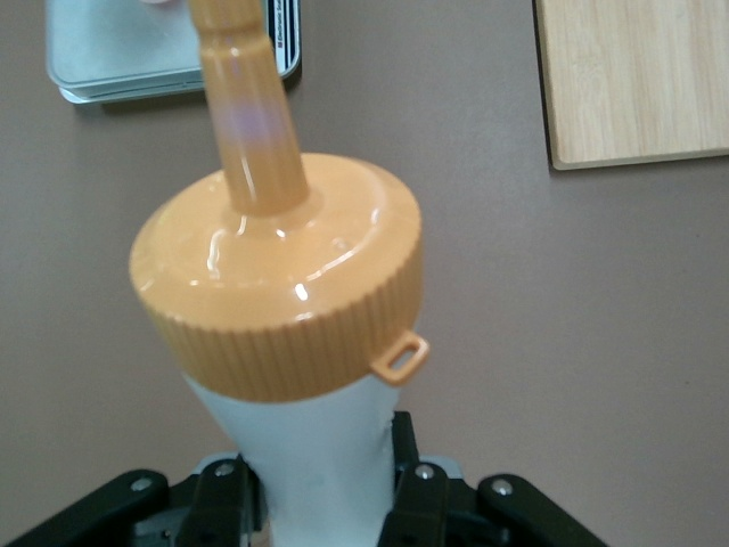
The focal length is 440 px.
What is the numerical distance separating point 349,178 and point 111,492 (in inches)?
3.71

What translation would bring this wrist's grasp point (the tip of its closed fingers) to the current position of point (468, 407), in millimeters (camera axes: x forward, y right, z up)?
(155, 84, -36)

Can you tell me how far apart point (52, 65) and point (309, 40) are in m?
0.20

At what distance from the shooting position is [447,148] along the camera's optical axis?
33.2 cm

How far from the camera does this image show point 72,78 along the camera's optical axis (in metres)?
0.34

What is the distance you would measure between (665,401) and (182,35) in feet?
1.44

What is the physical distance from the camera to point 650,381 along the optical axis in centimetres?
30.3

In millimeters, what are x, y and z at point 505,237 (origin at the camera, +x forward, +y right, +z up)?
(322, 101, 28)

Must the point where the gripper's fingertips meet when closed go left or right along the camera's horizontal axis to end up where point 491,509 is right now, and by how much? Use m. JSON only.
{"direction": "right", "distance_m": 0.040}

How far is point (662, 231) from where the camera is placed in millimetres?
308

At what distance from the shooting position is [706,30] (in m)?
0.30

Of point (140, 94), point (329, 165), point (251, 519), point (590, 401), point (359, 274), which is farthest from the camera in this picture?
point (140, 94)

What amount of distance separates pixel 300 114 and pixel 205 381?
1.023ft

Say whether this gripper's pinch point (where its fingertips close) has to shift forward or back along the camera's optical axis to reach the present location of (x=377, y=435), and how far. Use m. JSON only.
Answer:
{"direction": "back", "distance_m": 0.064}

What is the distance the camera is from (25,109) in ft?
1.27

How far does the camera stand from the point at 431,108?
13.21 inches

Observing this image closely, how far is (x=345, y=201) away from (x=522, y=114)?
294 mm

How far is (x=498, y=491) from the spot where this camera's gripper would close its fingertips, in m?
0.07

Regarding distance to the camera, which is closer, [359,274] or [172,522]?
[359,274]

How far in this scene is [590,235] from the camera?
314mm

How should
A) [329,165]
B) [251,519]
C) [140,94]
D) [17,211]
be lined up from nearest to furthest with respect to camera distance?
[329,165], [251,519], [140,94], [17,211]

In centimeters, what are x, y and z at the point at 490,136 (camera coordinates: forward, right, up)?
(32.8, 9.2, 10.4)

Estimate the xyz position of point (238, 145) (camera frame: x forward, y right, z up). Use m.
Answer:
(0.069, -0.020, 0.021)

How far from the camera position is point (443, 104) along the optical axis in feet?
1.10

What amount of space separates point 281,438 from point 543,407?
0.893 ft

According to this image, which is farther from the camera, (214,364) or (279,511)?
(279,511)

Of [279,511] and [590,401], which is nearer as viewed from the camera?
[279,511]
